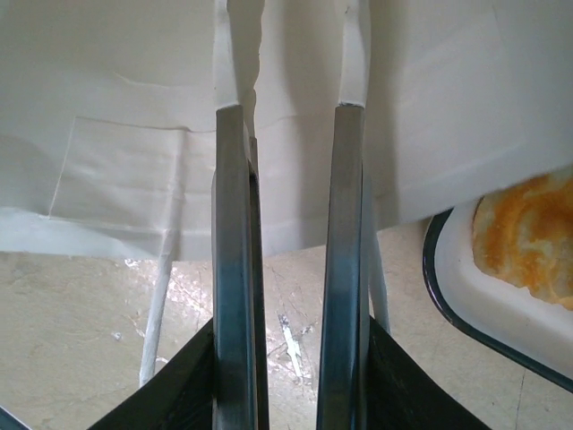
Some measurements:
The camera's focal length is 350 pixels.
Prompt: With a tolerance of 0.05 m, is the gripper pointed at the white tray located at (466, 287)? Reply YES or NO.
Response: NO

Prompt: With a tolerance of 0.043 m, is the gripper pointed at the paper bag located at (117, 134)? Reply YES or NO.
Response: NO

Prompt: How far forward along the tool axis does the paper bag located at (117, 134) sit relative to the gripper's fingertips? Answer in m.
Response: 0.129 m

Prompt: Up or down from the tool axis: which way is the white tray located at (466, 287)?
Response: down

